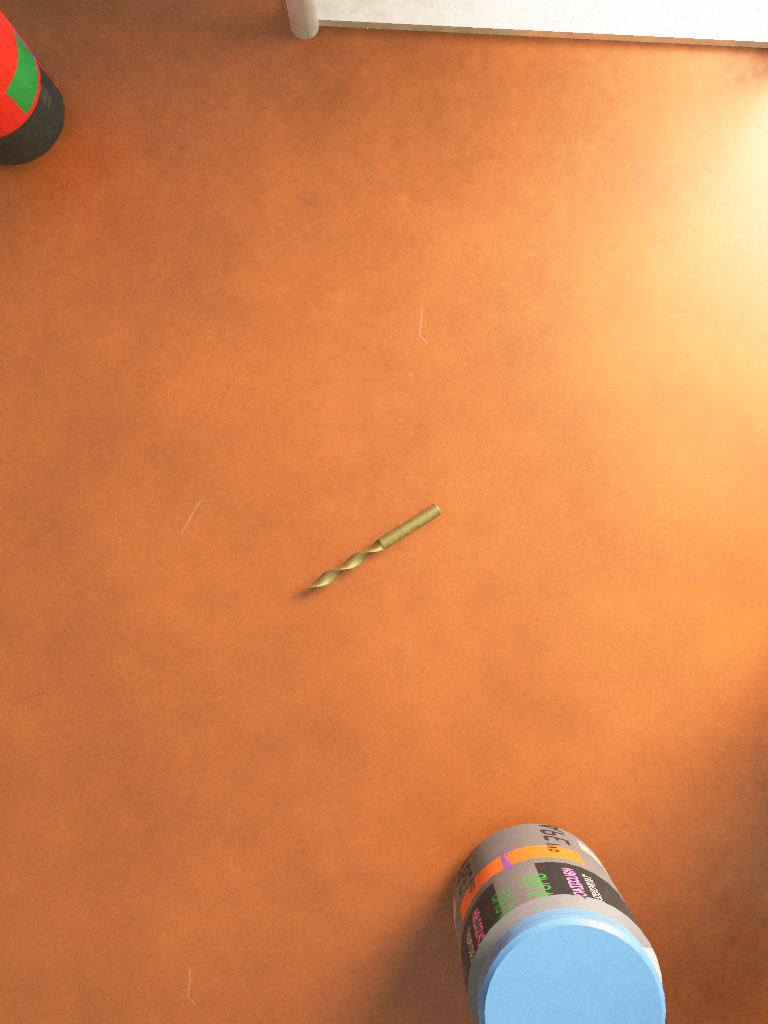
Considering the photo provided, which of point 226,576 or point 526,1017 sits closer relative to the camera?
point 526,1017

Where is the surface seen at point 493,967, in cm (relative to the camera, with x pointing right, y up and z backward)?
(4.3, -17.8, -44.6)

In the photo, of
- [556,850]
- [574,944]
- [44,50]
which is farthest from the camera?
[44,50]

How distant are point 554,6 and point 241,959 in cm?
50.0

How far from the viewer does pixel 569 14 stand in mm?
565

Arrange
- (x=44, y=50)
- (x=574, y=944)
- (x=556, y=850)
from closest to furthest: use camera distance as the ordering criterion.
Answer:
(x=574, y=944) < (x=556, y=850) < (x=44, y=50)

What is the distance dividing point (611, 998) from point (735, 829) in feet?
0.52

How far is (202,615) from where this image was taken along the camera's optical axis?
1.883ft

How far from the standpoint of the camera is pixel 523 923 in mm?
454

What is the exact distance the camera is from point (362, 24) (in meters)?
0.57

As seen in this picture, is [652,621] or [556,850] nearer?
[556,850]

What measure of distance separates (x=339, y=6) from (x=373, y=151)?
0.07 m

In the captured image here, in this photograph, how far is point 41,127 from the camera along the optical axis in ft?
1.79

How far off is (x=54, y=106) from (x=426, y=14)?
188mm

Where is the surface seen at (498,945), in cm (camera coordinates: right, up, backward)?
(4.5, -17.2, -45.4)

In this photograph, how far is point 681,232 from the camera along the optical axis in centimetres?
57.3

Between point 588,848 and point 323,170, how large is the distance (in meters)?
0.36

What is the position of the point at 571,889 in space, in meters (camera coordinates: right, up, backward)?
(0.077, -0.156, -0.471)

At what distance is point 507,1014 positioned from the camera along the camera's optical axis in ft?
1.46

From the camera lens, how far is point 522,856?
0.52 m

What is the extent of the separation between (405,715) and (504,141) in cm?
29.2

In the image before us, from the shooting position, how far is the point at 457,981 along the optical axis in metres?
0.57

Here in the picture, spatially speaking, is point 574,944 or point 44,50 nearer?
point 574,944
